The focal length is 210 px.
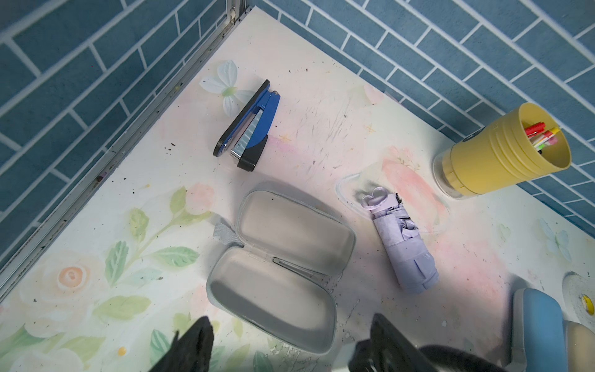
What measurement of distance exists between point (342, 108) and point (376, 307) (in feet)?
1.184

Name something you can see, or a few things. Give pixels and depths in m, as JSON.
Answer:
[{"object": "open grey-lined sleeve", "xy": [280, 267], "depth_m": 0.308}, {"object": "table", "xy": [321, 113], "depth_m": 0.421}]

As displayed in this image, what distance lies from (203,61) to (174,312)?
0.380 m

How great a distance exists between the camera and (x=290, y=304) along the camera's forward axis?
0.977 feet

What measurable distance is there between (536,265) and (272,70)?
0.724 metres

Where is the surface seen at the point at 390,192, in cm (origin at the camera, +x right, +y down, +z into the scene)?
(19.9, -1.3, 41.4)

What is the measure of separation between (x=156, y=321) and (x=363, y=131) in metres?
0.457

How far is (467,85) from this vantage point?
0.437 metres

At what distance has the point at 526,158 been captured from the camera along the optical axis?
326 millimetres

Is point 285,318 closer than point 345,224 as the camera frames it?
Yes

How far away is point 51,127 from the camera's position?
251mm

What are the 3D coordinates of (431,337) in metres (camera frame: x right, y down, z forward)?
(0.238, 0.217, 0.350)

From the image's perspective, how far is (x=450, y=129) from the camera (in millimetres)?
521

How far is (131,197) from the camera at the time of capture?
0.279 metres

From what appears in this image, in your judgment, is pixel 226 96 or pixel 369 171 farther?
pixel 369 171

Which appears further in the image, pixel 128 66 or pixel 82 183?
pixel 128 66

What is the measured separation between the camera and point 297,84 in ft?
1.396

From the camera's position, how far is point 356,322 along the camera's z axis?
1.046 ft
